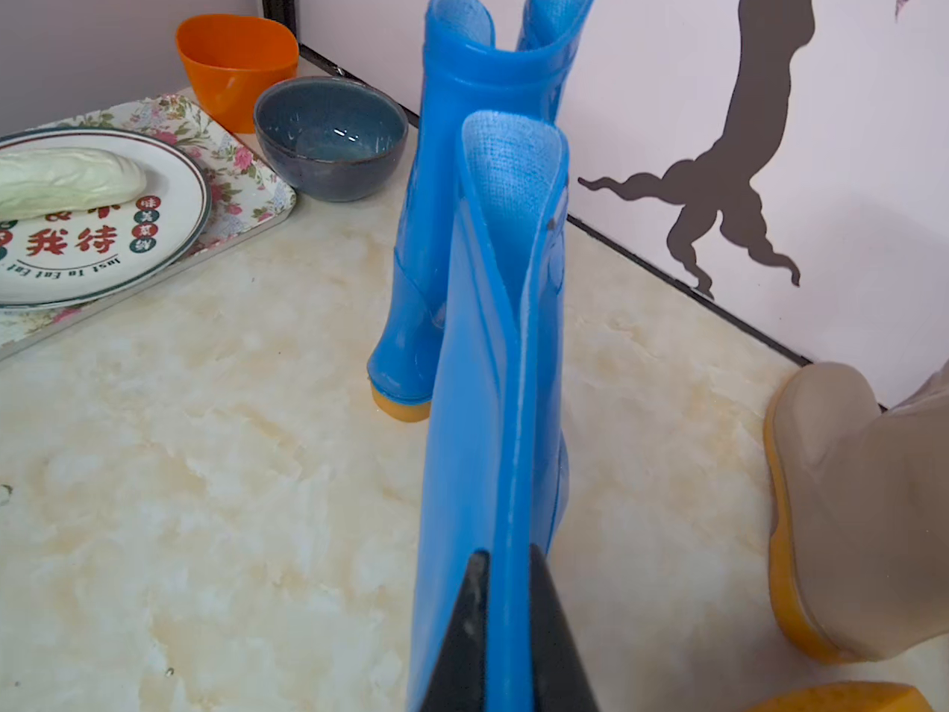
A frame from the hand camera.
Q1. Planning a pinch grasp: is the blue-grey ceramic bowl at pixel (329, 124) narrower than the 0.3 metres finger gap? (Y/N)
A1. Y

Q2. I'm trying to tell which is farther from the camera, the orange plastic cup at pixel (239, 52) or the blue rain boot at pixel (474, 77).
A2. the orange plastic cup

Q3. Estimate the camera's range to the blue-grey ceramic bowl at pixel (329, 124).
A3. 52.5 centimetres

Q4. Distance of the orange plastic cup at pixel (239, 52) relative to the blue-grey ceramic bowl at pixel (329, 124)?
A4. 13.6 centimetres

